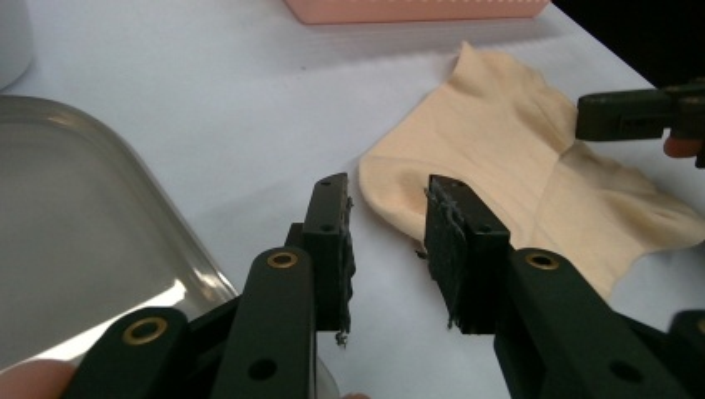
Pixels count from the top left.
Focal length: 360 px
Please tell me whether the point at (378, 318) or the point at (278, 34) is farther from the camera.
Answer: The point at (278, 34) is further away.
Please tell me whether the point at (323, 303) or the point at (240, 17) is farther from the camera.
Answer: The point at (240, 17) is further away.
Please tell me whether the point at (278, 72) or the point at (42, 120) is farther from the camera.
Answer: The point at (278, 72) is further away.
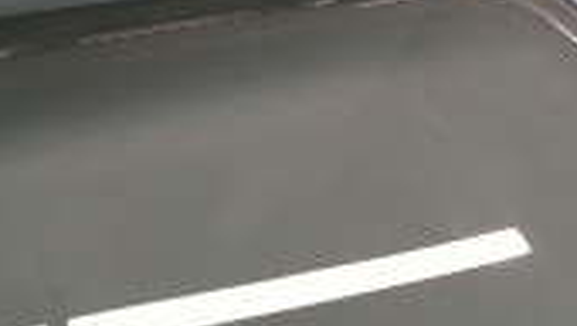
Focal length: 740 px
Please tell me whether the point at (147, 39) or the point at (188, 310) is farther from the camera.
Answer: The point at (147, 39) is further away.
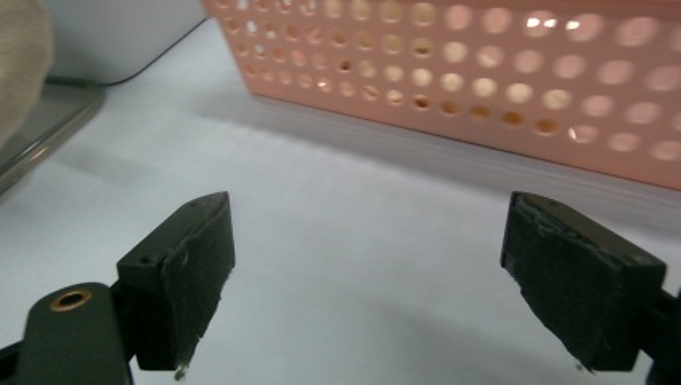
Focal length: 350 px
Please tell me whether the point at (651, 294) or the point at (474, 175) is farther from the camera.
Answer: The point at (474, 175) is further away.
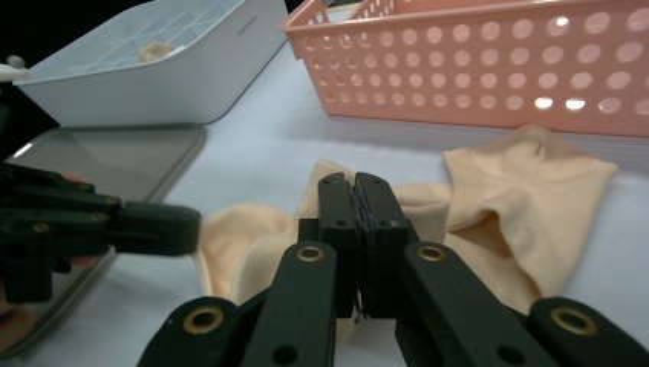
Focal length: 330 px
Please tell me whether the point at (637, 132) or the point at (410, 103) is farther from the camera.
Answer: The point at (410, 103) is further away.
